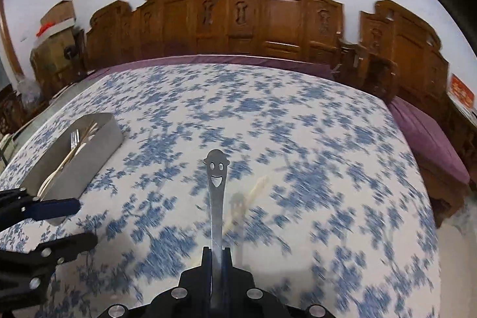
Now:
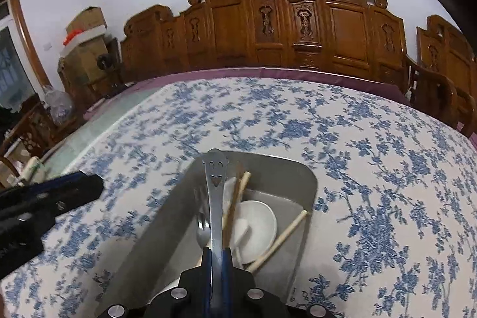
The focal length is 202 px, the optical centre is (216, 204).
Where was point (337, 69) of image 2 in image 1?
[268, 53]
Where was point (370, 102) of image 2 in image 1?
[244, 71]
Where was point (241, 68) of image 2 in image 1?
[184, 56]
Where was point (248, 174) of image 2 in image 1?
[96, 123]
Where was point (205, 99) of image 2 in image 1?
[119, 86]
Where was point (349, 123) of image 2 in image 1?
[201, 87]
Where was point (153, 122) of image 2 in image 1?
[84, 104]
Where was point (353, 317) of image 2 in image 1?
[120, 187]
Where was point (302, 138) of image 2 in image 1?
[153, 102]
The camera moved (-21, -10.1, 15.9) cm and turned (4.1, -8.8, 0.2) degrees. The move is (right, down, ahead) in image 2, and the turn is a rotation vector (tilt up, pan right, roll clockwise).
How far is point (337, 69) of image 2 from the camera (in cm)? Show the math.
In image 1: (268, 53)
Lens distortion: too large to triangulate
Depth ≈ 74.0 cm
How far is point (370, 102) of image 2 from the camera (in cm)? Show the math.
In image 1: (244, 71)
Lens distortion: too large to triangulate
Depth ≈ 32.0 cm
